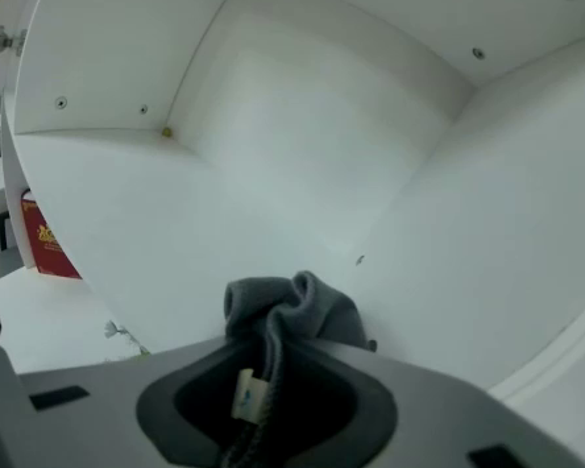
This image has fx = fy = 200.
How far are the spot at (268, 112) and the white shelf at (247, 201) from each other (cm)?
12.9 centimetres.
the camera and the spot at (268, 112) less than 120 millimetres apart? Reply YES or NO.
NO.
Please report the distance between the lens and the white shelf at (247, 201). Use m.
0.275 metres.
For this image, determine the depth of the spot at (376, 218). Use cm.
26.4 centimetres.
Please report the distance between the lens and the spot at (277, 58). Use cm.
22.1 centimetres.
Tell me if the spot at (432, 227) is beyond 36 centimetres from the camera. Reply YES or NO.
NO.
